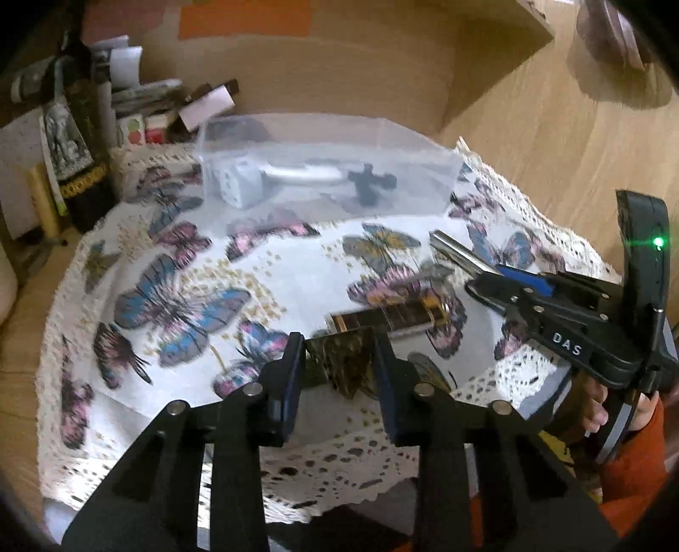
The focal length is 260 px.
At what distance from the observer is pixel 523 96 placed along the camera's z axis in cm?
27.9

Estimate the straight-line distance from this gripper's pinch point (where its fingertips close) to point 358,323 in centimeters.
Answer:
2.2

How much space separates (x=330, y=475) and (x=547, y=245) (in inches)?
15.28

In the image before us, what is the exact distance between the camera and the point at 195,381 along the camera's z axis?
0.374ft

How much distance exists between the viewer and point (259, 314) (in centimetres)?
15.4

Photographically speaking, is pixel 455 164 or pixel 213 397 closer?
pixel 213 397

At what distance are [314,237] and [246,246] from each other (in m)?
0.06

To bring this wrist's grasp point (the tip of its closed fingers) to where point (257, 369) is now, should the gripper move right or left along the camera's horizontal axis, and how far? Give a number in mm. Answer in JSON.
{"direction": "left", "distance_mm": 44}

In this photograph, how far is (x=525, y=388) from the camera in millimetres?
132

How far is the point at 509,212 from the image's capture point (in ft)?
1.18

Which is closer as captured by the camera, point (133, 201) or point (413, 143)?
point (133, 201)

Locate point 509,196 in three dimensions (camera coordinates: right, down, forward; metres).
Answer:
(0.299, -0.136, 0.374)

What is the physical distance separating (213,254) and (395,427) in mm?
175

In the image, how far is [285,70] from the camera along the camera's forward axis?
31.6cm

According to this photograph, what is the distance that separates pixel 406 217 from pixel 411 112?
0.33m

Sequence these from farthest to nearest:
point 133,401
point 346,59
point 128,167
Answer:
point 346,59 > point 128,167 > point 133,401

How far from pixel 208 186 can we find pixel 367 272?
0.14 metres

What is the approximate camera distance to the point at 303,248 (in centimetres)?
20.5

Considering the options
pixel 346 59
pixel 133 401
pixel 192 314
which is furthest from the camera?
pixel 346 59

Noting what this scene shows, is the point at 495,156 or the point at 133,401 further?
the point at 495,156

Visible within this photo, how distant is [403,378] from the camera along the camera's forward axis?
0.269ft

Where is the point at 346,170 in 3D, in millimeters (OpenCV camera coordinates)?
(6, -85, 202)

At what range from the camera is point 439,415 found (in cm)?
6.1

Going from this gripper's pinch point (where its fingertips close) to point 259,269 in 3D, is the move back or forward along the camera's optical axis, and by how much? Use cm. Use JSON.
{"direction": "forward", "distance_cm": 5.0}

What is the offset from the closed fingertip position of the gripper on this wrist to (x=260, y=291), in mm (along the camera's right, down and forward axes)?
(-52, -23, 36)

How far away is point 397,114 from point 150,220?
46.8 centimetres

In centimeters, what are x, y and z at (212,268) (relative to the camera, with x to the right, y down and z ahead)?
(-9.2, -0.4, 17.3)
